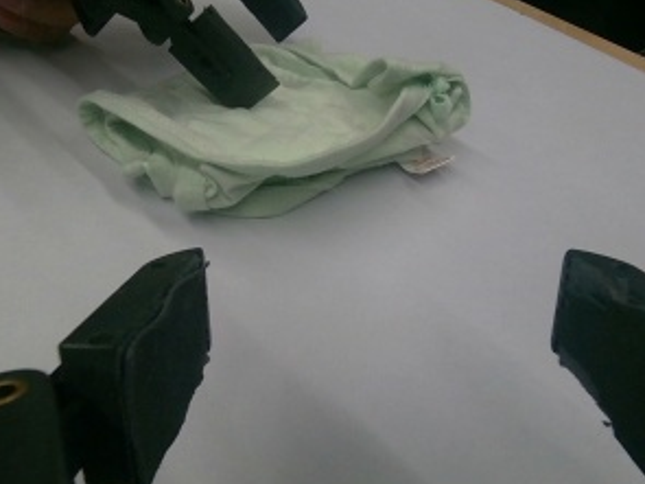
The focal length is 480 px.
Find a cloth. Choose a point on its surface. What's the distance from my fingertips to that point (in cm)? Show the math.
Where the fingertips would meet: at (377, 272), depth ≈ 11.2 cm
Cloth: at (294, 136), depth ≈ 18.8 cm
Forward = object depth − fingertip depth = 18.8 − 11.2 = 7.6 cm
Right of the fingertips ≈ -2.7 cm
Down from the fingertips ≈ -4.9 cm
Straight-line distance = √(forward² + right² + down²) = √(7.6² + (-2.7)² + (-4.9)²) = 9.4 cm
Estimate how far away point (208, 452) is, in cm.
12.2
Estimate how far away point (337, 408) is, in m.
0.136
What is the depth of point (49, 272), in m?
0.151
